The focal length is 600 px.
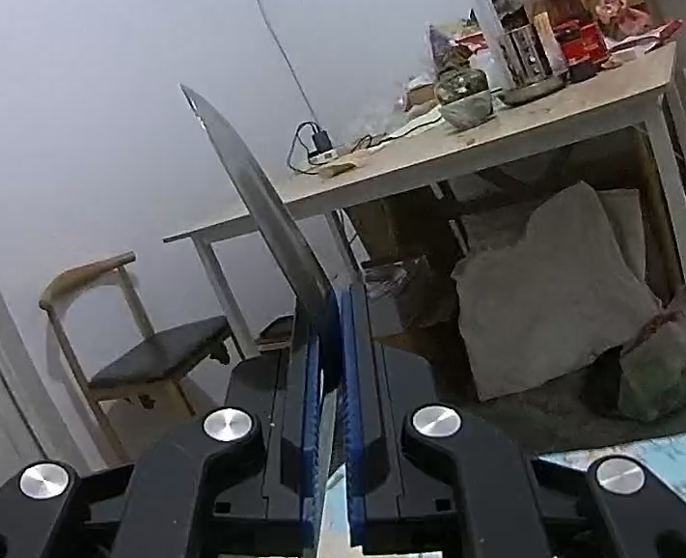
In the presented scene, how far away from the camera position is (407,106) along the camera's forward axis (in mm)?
1858

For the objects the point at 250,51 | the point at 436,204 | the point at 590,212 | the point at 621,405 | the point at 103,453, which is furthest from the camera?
the point at 250,51

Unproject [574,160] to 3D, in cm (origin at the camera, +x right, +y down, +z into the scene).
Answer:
(74.1, -35.3, 176.7)

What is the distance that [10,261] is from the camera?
1.574m

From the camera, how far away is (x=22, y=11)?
165.5cm

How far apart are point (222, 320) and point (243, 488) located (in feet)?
5.630

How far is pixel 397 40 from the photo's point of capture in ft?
7.515

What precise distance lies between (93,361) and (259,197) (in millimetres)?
1820

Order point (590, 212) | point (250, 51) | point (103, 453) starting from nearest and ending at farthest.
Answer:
point (590, 212) → point (103, 453) → point (250, 51)

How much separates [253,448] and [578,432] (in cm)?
134.3

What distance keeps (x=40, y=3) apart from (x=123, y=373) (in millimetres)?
1290

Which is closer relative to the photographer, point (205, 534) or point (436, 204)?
point (205, 534)

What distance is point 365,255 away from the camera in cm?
207.2

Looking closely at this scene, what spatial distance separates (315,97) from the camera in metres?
2.632

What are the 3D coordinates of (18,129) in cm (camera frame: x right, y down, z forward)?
(-102.4, -43.2, 163.0)

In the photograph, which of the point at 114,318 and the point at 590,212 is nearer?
the point at 590,212

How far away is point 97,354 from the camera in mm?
1754

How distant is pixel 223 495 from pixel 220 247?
2.141 meters

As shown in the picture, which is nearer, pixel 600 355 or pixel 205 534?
pixel 205 534

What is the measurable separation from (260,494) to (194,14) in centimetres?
253.5

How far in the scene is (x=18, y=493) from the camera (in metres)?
0.066

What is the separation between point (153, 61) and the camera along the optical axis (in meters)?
2.075

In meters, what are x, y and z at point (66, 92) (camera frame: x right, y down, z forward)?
(-0.938, -0.599, 1.776)
